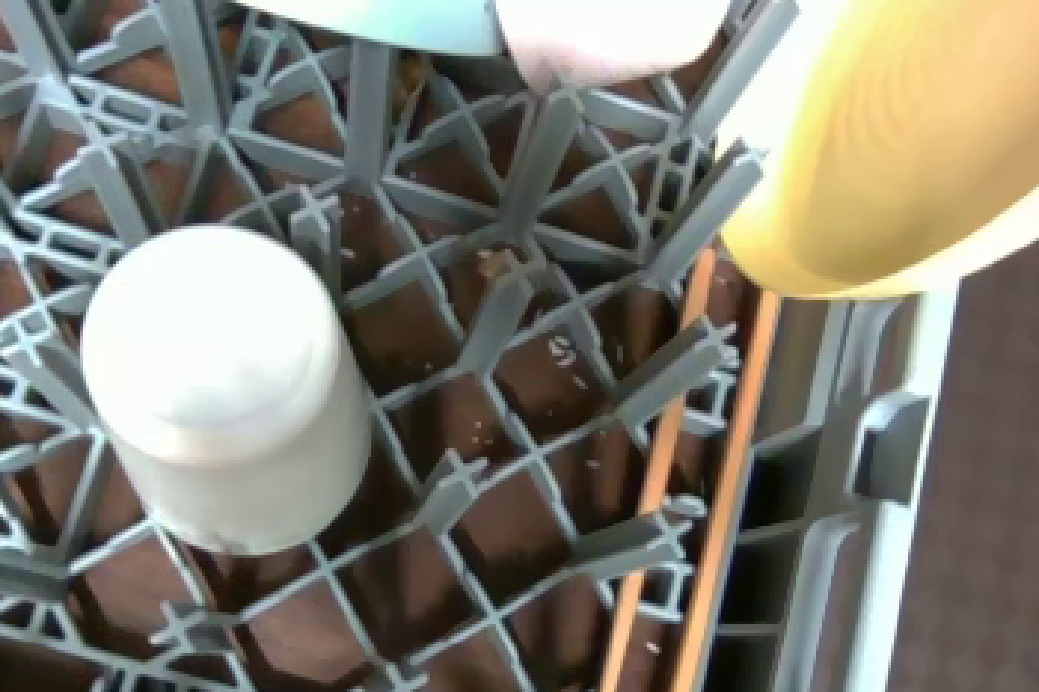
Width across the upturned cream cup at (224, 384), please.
About 6 cm.

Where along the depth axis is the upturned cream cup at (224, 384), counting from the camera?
Looks like 21 cm.

